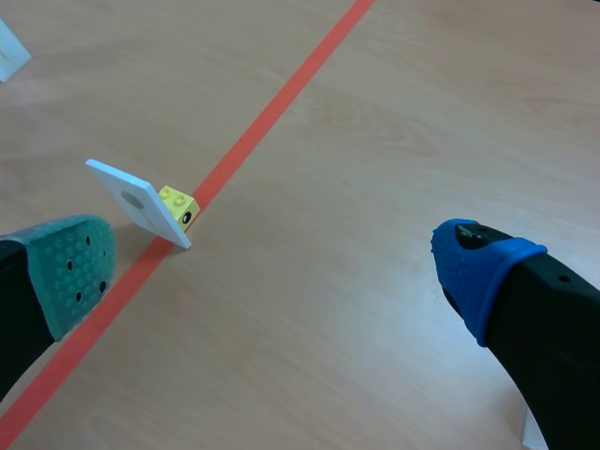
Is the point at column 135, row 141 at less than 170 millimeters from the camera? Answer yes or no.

no

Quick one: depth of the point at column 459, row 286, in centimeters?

9.8 centimeters

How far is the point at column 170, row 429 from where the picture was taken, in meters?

0.274 meters

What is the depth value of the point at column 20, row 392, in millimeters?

293 millimeters

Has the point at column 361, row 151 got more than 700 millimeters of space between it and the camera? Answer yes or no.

no

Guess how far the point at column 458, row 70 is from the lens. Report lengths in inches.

16.2 inches

